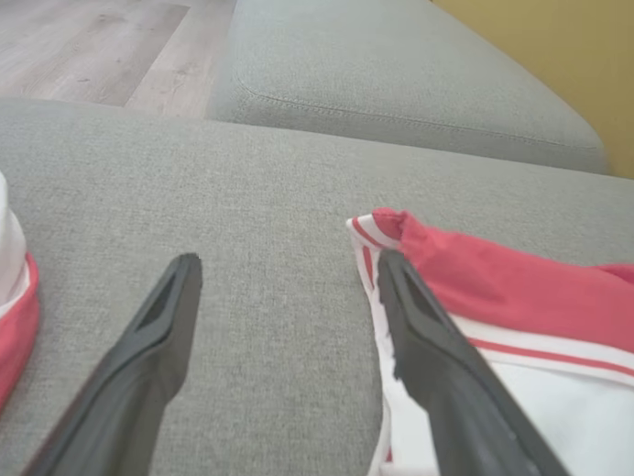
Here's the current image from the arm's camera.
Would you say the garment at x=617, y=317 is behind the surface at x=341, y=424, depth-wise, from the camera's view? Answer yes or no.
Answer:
yes
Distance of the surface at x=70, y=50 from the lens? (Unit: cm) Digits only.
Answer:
138.5
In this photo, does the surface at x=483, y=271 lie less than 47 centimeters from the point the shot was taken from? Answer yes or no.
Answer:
yes
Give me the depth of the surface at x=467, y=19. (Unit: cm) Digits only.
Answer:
119.1
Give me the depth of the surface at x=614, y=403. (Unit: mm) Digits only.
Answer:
177
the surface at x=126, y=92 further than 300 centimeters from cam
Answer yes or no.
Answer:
no
